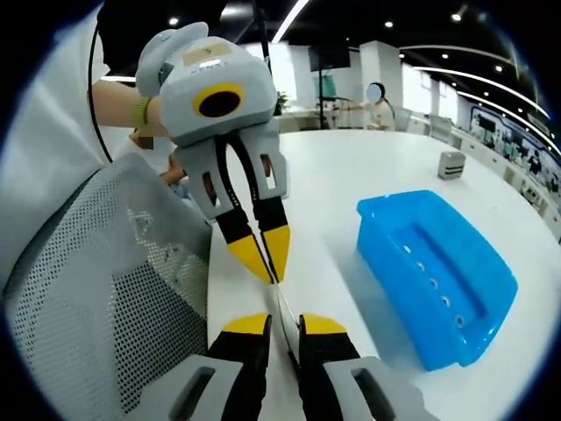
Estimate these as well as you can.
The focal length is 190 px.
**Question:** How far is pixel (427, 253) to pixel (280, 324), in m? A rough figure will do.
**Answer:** 0.17

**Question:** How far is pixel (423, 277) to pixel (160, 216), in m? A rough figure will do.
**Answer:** 0.25

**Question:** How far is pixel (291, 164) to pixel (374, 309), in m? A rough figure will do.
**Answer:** 0.34

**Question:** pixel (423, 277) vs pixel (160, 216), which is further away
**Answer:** pixel (160, 216)

